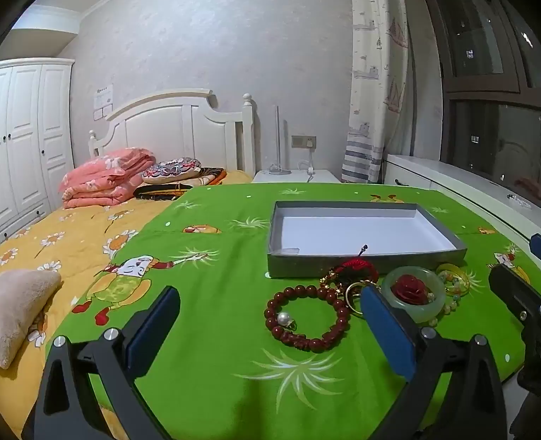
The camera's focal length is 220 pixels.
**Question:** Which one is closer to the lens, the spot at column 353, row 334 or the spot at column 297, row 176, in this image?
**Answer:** the spot at column 353, row 334

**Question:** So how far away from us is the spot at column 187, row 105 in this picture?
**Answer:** 1.35 meters

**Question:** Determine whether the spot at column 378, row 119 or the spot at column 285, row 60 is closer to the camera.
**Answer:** the spot at column 378, row 119

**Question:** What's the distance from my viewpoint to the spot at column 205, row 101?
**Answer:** 1.33 meters

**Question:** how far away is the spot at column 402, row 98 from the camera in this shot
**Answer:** 0.82 meters

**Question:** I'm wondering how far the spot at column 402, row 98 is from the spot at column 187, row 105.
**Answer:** 1.38 meters

